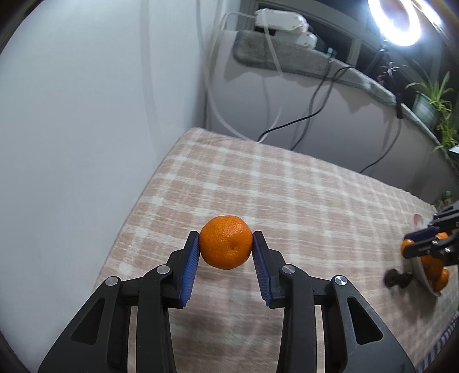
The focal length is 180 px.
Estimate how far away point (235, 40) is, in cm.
27.0
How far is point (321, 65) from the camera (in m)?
0.270
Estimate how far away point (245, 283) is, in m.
0.135
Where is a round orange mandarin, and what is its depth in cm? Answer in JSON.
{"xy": [226, 242], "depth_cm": 10.6}
